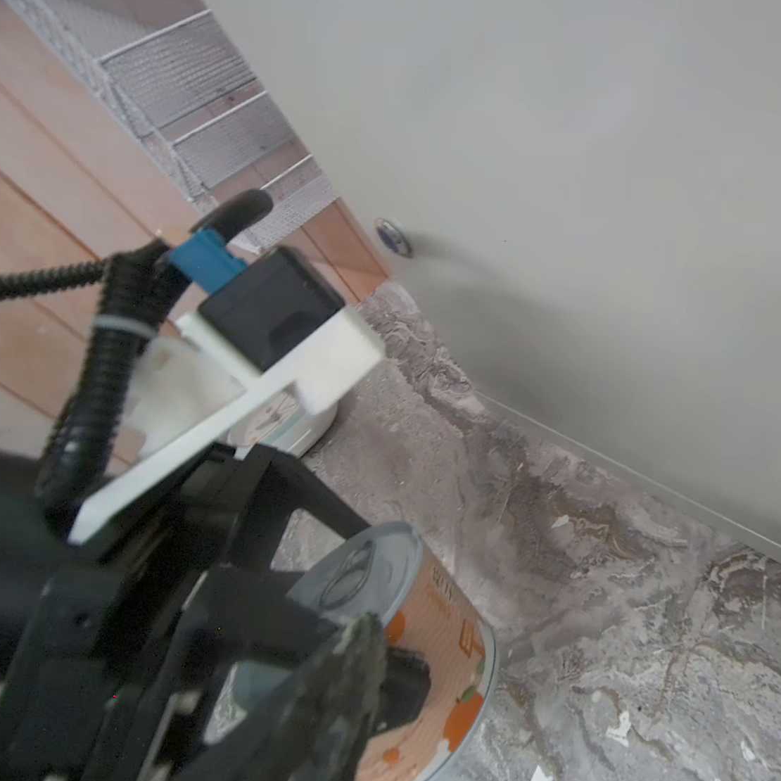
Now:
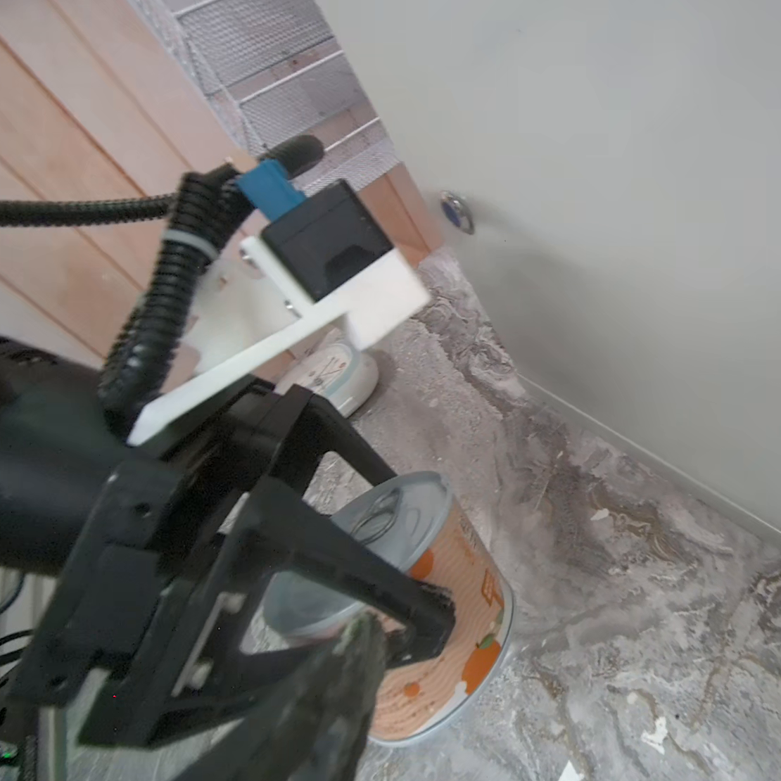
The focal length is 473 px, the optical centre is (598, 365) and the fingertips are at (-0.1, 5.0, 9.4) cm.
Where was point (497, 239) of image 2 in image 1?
[447, 271]
